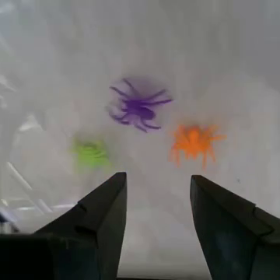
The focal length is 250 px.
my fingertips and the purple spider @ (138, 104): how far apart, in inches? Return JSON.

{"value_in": 2.2}

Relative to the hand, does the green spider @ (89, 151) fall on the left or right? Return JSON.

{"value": "left"}

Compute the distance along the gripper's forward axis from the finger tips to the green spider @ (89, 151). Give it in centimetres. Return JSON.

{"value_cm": 6.9}

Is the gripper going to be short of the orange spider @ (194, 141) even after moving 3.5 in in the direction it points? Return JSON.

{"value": false}

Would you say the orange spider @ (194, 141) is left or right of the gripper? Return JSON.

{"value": "right"}

